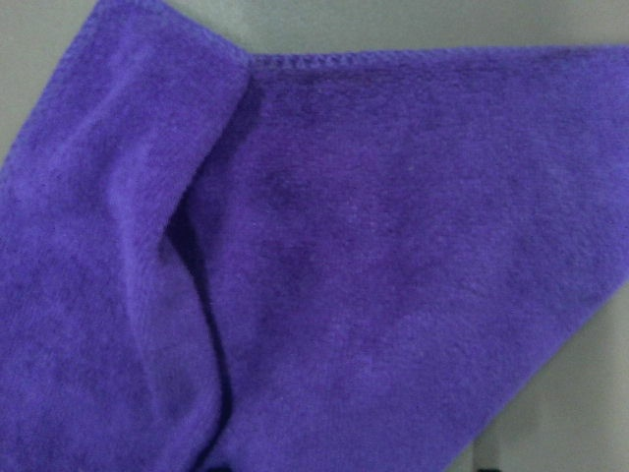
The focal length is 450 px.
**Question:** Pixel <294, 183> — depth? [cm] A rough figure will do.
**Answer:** Roughly 14 centimeters.

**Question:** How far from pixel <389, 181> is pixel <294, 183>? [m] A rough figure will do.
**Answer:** Roughly 0.03 meters.

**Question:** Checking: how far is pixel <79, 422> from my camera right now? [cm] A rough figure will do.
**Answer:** Roughly 14 centimeters.

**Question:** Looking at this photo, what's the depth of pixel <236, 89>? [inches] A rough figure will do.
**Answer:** Roughly 5 inches.

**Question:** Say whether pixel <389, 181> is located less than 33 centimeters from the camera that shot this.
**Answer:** Yes.

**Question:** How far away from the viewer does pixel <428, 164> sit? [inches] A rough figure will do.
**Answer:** Roughly 5 inches.

